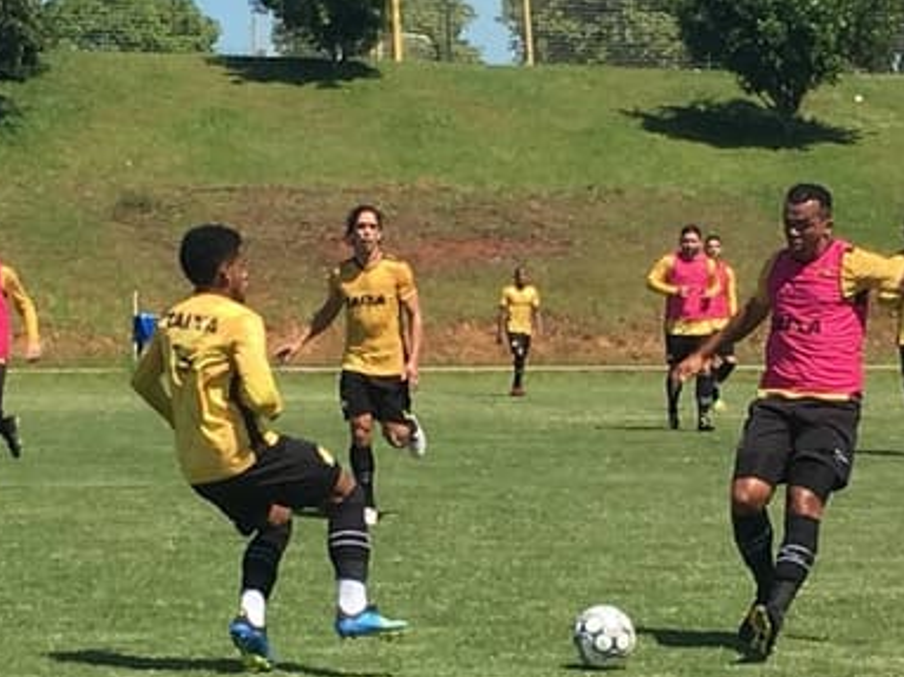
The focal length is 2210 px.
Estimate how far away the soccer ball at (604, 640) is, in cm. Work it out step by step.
Edges: (572, 636), (637, 636)
Real size ~ 29.7 cm
Apparent size = 637 - 572 = 65 px
Depth = focal length * real size / apparent size = 2210 * 29.7 / 65 = 1009.8 cm
